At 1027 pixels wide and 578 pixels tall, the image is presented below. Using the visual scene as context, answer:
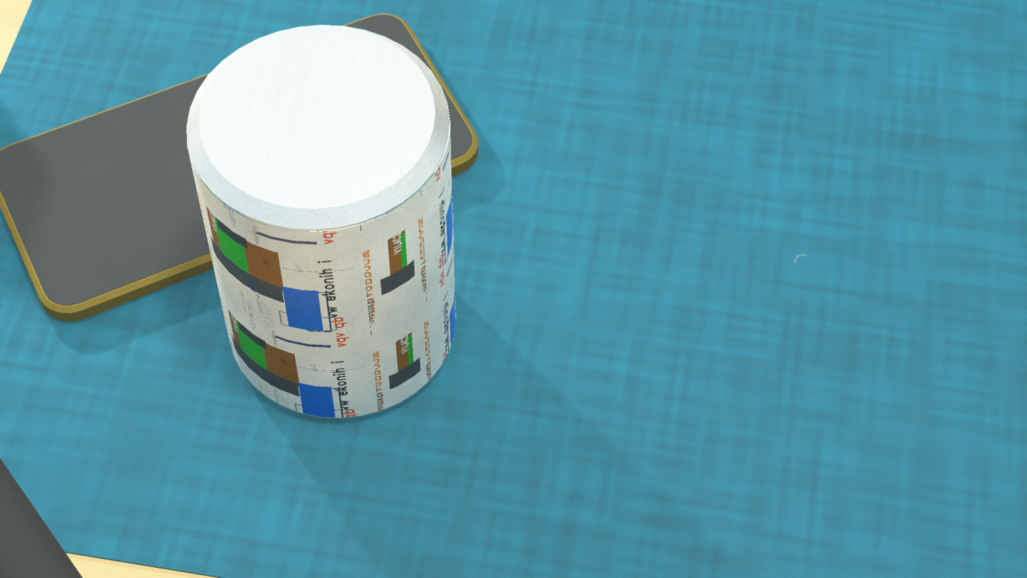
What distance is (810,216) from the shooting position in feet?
2.097

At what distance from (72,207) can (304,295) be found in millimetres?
136

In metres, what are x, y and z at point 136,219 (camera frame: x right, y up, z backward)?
(-0.127, 0.023, -0.625)

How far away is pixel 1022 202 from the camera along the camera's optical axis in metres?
0.643

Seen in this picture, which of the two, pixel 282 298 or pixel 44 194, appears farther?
pixel 44 194

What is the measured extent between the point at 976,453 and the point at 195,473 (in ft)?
0.807

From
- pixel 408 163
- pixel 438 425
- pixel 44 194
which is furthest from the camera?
pixel 44 194

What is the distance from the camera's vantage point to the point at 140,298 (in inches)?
24.30

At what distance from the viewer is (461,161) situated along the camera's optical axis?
0.642 metres

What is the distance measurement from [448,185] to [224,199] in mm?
67

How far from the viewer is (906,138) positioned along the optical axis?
0.658m

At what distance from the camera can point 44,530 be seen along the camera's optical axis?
0.450m

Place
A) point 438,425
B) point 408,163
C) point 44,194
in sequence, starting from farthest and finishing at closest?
1. point 44,194
2. point 438,425
3. point 408,163

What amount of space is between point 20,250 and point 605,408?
0.202 meters

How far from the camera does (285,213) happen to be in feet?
1.649

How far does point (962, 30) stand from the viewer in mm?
688

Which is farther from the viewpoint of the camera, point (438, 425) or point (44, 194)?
point (44, 194)

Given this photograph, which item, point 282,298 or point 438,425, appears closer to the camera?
point 282,298

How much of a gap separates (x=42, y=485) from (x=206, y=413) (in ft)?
0.181

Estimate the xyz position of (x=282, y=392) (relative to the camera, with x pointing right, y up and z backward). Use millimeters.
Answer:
(-72, -32, -581)

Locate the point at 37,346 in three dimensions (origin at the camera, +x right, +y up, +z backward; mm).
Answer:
(-155, -19, -606)

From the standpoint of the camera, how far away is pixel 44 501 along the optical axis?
0.575m
